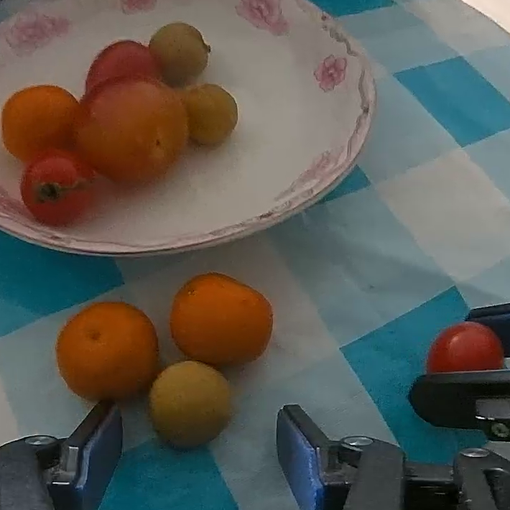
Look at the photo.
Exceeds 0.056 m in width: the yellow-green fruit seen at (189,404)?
No.

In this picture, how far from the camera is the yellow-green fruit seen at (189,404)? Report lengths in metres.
About 0.156 m.

